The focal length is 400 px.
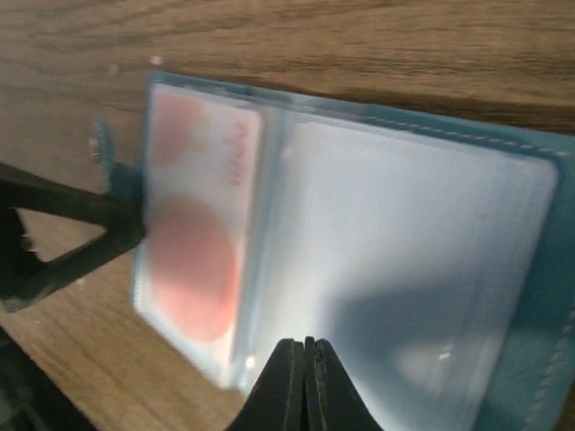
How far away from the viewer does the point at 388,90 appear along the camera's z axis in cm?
10.1

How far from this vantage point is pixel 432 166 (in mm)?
82

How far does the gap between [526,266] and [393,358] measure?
1.44 inches

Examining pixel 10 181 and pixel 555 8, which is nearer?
pixel 555 8

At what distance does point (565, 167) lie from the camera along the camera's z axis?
0.071 metres

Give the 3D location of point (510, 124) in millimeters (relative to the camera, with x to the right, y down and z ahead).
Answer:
(48, -20, 84)

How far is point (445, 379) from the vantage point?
8.6cm

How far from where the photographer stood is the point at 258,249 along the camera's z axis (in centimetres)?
12.2

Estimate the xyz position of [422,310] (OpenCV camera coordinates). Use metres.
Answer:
(0.030, 0.021, 0.087)

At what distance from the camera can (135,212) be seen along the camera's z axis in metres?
0.153

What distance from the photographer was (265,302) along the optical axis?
122 mm

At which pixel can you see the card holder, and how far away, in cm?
[401, 251], 8.8 cm

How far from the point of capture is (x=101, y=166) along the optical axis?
19.5 centimetres

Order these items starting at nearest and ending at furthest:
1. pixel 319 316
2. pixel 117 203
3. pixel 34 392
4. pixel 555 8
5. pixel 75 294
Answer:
pixel 555 8 → pixel 319 316 → pixel 117 203 → pixel 75 294 → pixel 34 392

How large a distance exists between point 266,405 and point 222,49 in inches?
4.54

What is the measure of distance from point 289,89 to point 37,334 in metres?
0.259

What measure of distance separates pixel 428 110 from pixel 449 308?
0.047m

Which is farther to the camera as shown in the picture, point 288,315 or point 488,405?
point 288,315
